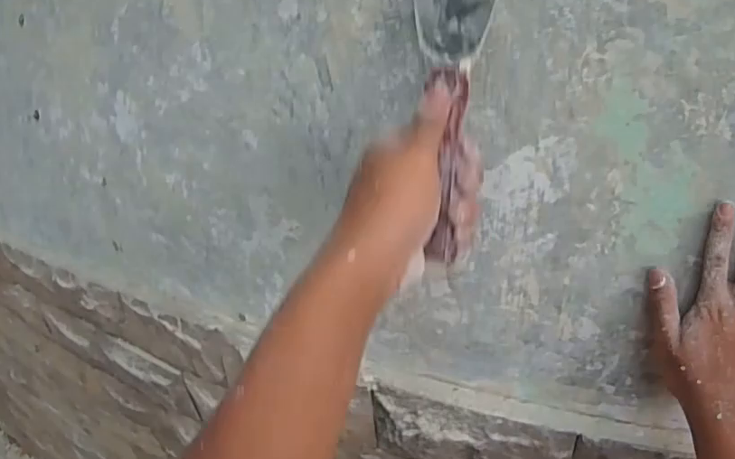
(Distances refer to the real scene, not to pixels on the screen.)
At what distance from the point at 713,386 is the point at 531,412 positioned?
178 mm

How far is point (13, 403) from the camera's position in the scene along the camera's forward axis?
1464 mm

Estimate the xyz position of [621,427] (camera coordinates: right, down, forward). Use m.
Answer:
(0.215, 0.175, 0.426)

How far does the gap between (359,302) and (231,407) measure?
0.278ft

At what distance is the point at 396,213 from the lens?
28.4cm

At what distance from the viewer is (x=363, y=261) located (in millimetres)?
279

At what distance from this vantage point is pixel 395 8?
0.368m

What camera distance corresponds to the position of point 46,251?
0.787 meters

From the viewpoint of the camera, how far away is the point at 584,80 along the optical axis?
1.077ft

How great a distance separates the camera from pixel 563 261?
1.289ft

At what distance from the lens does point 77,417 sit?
1.088 m

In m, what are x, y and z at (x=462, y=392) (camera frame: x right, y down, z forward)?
(0.084, 0.150, 0.490)

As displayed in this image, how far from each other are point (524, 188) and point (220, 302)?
1.254 ft

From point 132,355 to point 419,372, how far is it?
1.483ft

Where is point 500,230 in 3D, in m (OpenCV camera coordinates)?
(0.099, 0.001, 0.407)

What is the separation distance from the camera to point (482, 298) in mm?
445
